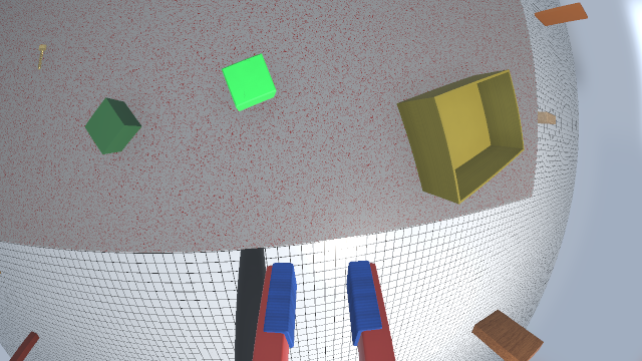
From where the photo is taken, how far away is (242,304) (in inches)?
19.38

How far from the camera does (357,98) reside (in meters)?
0.28

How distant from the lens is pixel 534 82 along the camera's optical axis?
0.39 meters

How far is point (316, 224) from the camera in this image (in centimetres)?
29.8

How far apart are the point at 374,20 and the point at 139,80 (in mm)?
311

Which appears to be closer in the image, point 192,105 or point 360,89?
point 192,105

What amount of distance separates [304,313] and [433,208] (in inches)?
45.63

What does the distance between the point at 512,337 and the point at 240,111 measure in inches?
115.82

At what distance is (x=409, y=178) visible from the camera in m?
0.32

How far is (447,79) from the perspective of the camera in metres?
0.31

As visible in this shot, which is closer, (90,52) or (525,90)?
(90,52)

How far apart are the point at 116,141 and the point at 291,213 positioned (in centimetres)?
22.5

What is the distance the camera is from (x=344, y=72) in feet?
0.89

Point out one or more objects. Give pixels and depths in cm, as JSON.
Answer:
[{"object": "block", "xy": [112, 125], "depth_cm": 17.3}, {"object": "cube", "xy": [249, 81], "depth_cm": 20.7}, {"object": "bin", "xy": [469, 131], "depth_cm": 33.9}]

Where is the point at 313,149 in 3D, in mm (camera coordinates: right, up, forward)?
(-9, 36, 279)

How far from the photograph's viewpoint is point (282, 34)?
0.24 m

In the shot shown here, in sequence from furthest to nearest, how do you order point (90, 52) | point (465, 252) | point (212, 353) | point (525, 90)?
point (465, 252) → point (212, 353) → point (525, 90) → point (90, 52)

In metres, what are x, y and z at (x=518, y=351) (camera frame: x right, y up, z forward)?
(1.912, -1.659, 1.285)
